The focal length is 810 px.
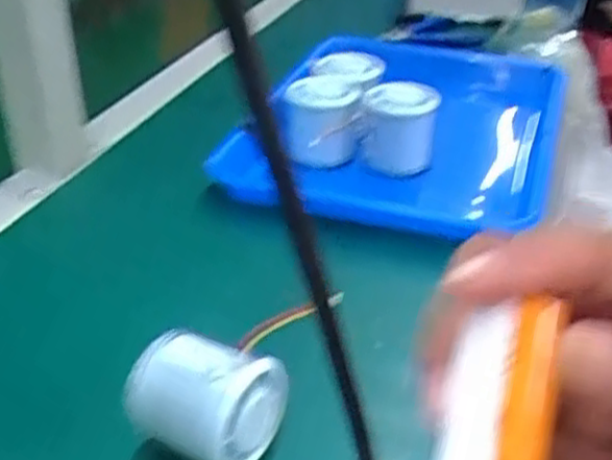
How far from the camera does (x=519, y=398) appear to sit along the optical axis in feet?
0.60

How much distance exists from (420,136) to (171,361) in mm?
324

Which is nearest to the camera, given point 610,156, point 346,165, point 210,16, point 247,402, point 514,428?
point 514,428

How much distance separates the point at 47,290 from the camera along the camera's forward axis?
0.67m

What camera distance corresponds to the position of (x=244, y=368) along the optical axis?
0.38 meters

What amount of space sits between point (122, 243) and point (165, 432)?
0.32m

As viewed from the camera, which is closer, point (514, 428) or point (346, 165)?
point (514, 428)

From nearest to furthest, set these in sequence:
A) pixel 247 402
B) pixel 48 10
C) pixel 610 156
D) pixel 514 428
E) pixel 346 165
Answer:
pixel 514 428 < pixel 247 402 < pixel 48 10 < pixel 346 165 < pixel 610 156

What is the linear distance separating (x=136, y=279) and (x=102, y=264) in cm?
3.0

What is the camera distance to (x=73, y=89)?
0.62m

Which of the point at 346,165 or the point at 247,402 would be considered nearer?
the point at 247,402

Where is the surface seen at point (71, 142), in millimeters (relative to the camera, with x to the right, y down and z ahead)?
(-183, -68, 641)

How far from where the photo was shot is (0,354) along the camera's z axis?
66.2 centimetres

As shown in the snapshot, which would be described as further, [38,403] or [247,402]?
[38,403]

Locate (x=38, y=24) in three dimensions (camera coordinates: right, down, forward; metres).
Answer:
(-0.189, -0.145, 0.580)

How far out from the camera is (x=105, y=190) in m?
0.67

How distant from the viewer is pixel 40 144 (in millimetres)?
638

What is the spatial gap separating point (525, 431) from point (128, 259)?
1.788 feet

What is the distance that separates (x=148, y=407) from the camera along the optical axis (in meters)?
0.39

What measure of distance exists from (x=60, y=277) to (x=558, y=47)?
60.5 centimetres

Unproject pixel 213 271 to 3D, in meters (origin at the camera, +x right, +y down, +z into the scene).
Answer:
(-0.080, 0.036, 0.702)

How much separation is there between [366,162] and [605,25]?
161.6 cm

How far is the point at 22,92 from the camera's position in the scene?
2.028 ft
